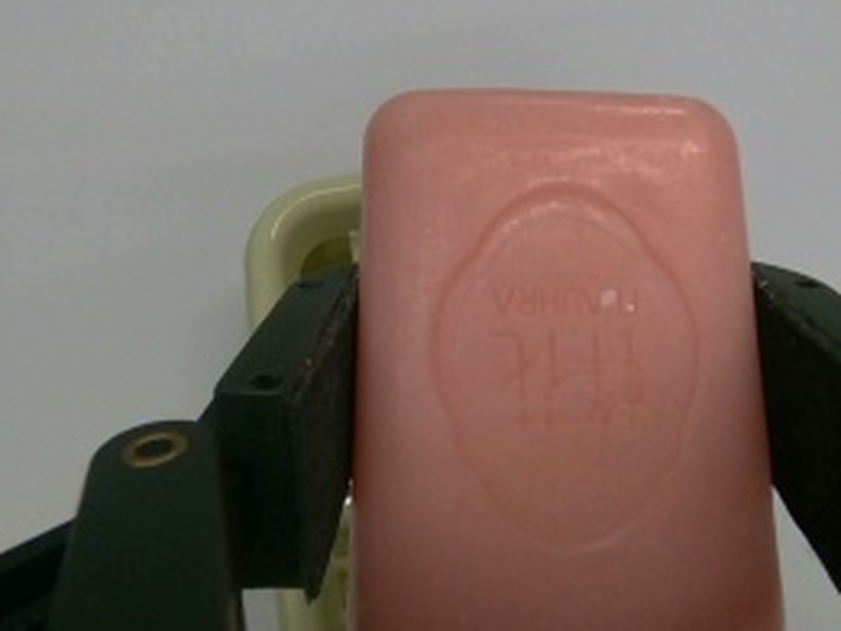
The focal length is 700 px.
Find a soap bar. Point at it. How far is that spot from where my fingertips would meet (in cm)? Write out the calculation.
Where the fingertips would meet: pixel (535, 322), depth ~ 11.4 cm
Soap bar: pixel (564, 529), depth ~ 7.7 cm
Ahead = object depth - fingertip depth = 7.7 - 11.4 = -3.7 cm
Right of the fingertips ~ 0.0 cm
Down from the fingertips ~ 2.1 cm
Total distance = sqrt(ahead**2 + right**2 + down**2) = sqrt((-3.7)**2 + 0.0**2 + 2.1**2) = 4.3 cm
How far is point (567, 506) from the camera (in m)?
0.078
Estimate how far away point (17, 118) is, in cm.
21.0
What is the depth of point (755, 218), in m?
0.206
